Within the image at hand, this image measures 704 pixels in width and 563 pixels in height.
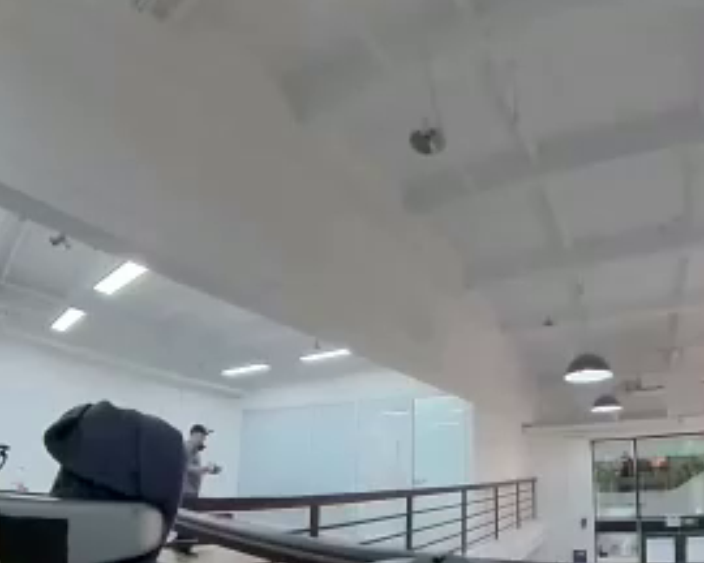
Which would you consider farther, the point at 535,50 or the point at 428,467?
the point at 428,467

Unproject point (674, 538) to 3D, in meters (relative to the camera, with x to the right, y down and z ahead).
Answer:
(5.631, 4.395, 4.476)

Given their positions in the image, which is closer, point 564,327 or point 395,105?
point 395,105

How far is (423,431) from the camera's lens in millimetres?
5351

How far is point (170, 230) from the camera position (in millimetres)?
2034

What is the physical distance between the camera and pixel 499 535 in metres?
4.63

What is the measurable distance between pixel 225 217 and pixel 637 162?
3.11 meters

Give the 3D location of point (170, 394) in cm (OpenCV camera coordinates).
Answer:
(-338.7, 192.7, 700.7)

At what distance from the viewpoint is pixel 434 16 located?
216.8cm

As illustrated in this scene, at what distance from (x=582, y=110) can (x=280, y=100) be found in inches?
81.90

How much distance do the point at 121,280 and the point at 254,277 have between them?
204.1cm

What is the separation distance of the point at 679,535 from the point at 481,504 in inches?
167.87

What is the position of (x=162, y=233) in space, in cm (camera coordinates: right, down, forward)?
(-93.7, -26.0, 199.5)

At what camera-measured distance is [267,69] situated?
2.60 meters

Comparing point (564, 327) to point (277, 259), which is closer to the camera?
point (277, 259)

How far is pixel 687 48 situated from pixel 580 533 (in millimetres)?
7527

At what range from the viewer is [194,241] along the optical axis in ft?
7.01

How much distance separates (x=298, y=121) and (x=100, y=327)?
5.16 metres

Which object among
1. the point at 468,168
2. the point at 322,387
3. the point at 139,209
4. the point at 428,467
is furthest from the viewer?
the point at 322,387

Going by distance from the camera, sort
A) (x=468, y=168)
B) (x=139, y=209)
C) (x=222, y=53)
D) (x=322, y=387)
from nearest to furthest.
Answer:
1. (x=139, y=209)
2. (x=222, y=53)
3. (x=468, y=168)
4. (x=322, y=387)

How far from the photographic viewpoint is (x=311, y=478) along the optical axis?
238.29 inches

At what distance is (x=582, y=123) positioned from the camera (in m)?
2.61

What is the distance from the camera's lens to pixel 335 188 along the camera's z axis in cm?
311.4
